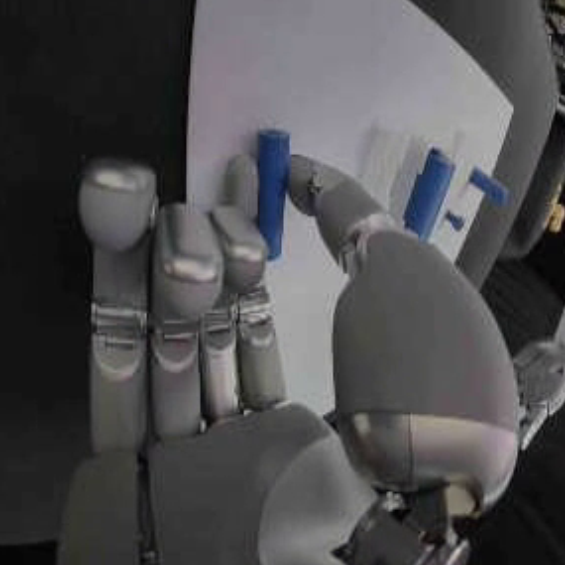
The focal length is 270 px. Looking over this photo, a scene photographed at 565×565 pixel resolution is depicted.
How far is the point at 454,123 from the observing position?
182mm

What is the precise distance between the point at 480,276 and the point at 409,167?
1.863 ft

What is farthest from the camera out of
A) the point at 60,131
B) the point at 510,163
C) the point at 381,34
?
the point at 510,163

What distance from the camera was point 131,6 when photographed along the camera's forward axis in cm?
6.5

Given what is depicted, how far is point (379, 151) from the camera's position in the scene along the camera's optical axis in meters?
0.156

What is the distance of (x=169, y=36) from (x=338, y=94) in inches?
3.33

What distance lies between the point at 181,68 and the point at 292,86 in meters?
0.050

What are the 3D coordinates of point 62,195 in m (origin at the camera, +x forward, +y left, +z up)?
(0.086, 0.093, 0.027)

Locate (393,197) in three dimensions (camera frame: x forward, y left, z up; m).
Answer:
(0.187, -0.085, 0.051)

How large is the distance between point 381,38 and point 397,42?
0.56 inches

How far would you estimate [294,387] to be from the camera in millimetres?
263

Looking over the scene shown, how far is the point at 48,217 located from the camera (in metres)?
0.087

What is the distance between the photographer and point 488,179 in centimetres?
21.3

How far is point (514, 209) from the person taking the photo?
482 millimetres

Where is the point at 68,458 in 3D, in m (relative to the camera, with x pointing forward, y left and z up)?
(0.171, 0.186, -0.129)

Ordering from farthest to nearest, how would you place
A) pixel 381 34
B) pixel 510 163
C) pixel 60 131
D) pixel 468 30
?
pixel 510 163, pixel 468 30, pixel 381 34, pixel 60 131

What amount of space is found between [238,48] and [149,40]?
0.115 feet

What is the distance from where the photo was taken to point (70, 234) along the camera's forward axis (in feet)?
0.315

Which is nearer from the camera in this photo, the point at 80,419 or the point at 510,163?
the point at 80,419

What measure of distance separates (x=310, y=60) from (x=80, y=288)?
143mm

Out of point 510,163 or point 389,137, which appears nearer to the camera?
point 389,137

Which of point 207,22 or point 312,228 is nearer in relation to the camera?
point 207,22

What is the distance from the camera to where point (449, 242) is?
29.2 centimetres
